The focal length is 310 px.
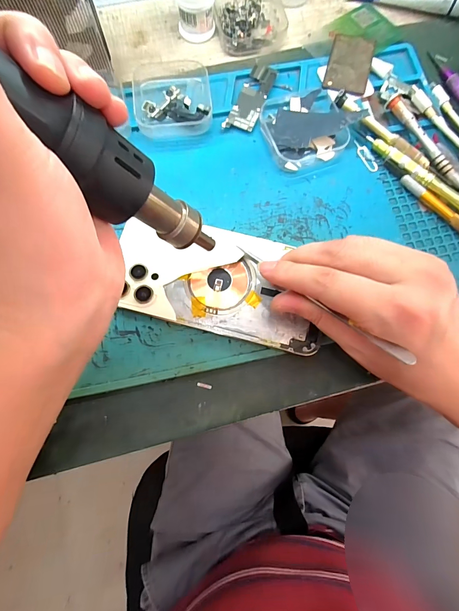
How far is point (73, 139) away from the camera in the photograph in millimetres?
120

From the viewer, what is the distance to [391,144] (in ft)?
0.838

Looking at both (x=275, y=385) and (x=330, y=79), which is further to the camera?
(x=330, y=79)

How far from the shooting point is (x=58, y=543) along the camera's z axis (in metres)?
0.865

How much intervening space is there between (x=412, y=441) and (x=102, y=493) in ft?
2.727

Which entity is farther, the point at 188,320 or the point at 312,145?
the point at 312,145

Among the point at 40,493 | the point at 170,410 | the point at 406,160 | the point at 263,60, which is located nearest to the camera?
the point at 170,410

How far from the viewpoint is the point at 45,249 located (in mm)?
115

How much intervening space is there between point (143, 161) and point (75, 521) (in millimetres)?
1070

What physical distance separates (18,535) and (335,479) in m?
0.905

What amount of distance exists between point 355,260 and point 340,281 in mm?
15

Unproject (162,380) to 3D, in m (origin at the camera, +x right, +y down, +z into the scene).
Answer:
(-0.047, 0.053, 0.218)

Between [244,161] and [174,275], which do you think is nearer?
[174,275]

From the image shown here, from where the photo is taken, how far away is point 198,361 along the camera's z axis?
0.222 meters

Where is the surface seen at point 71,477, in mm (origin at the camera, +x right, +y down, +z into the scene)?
(-446, 488, 877)

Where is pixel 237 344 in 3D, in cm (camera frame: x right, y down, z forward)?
(0.6, 2.9, 22.5)

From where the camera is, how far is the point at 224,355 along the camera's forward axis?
0.732 feet

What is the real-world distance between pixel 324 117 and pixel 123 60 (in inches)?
7.58

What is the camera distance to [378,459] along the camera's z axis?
45.5 cm

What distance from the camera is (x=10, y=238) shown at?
0.110 m

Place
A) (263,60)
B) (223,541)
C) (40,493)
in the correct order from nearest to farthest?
1. (263,60)
2. (223,541)
3. (40,493)

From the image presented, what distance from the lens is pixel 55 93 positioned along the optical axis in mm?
117

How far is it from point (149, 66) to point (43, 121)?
232 millimetres
